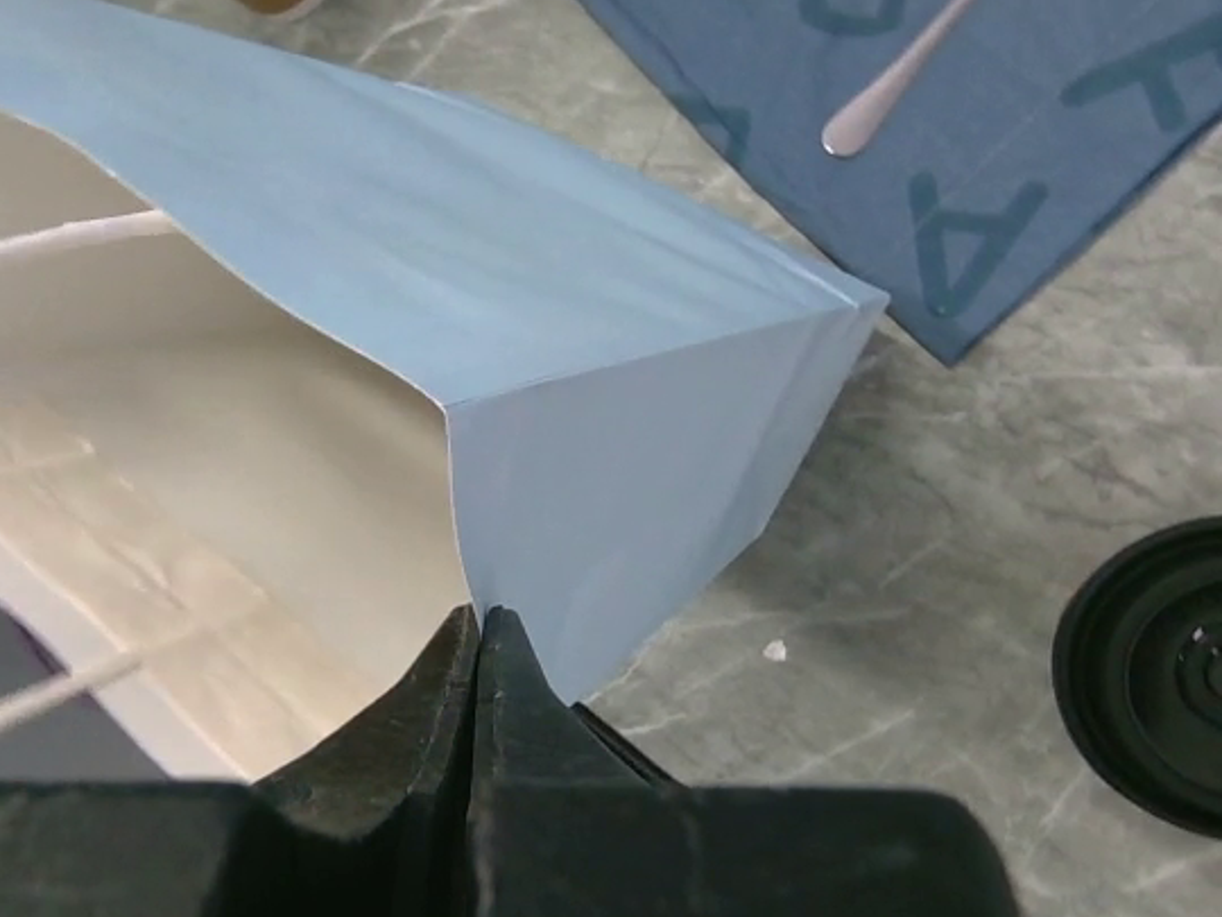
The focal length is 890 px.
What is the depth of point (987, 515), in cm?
34.6
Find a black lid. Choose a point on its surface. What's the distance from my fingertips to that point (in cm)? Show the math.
Where the fingertips would meet: pixel (482, 631), depth: about 14.9 cm
Black lid: pixel (1139, 637), depth: about 24.0 cm
Forward = object depth - fingertip depth = 24.0 - 14.9 = 9.1 cm
Right of the fingertips: about 17.6 cm
Down from the fingertips: about 1.3 cm
Total distance = sqrt(forward^2 + right^2 + down^2) = sqrt(9.1^2 + 17.6^2 + 1.3^2) = 19.9 cm
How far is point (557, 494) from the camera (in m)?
0.149
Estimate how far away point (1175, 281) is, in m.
0.324
